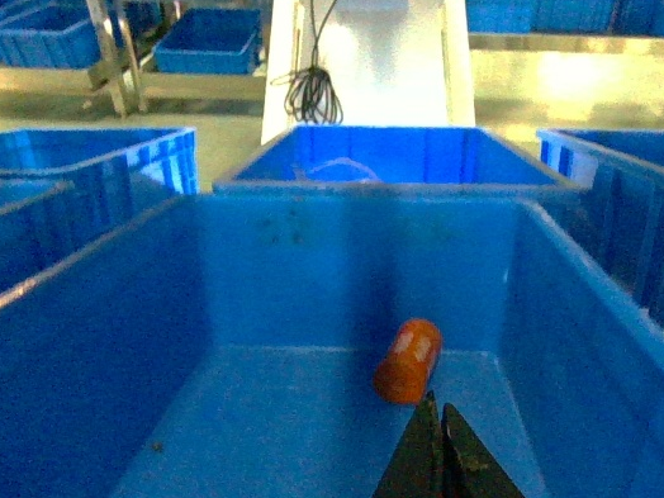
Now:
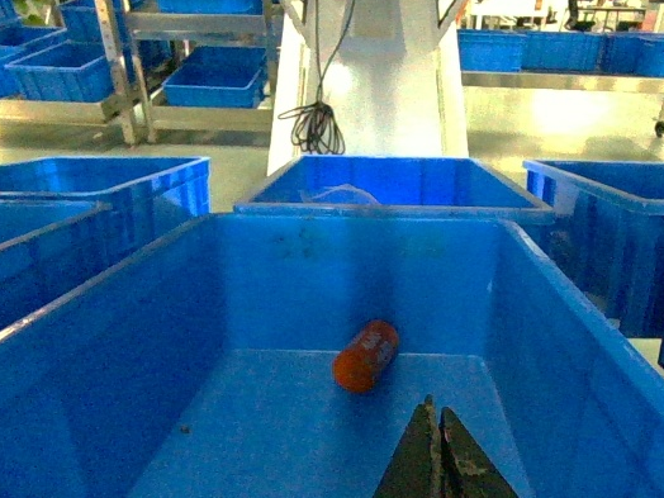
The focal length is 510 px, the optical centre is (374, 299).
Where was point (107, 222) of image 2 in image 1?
[70, 204]
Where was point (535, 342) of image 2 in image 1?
[565, 351]
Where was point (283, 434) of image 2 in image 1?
[270, 449]
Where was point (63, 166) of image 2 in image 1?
[37, 139]
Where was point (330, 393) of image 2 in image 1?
[324, 398]
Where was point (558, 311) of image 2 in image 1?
[598, 319]
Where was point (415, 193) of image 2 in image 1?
[418, 167]
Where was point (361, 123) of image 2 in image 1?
[361, 89]
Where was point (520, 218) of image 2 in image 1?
[540, 197]
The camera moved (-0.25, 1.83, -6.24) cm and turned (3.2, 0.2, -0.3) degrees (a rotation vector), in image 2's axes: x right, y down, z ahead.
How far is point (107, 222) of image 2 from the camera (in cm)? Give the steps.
Same point in image 1: (70, 204)
Lens distortion: small
With the camera's turn undone = (70, 204) rotated by (-3.2, -0.2, 0.3) degrees = (71, 231)
Disparity in x = 71 - 107 = -36 px
Pixels from centre = 71 - 374 = -303 px
Depth = (focal length × move right - pixels from centre × move ahead) / disparity = (510 × (-0.25) - (-303) × (-6.24)) / (-36) = (-127.5 - 1890.72) / (-36) = -2018.22 / (-36) = 56.1 cm
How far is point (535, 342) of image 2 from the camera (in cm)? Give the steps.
Same point in image 1: (565, 351)
Lens distortion: small
With the camera's turn undone = (565, 351) rotated by (-3.2, -0.2, 0.3) degrees = (564, 381)
Disparity in y = 381 - 342 = 39 px
Pixels from centre = 381 - 299 = 82 px
Depth = (focal length × move down - pixels from centre × move ahead) / disparity = (510 × 1.83 - 82 × (-6.24)) / 39 = (933.3 - (-511.68)) / 39 = 1444.98 / 39 = 37.1 cm
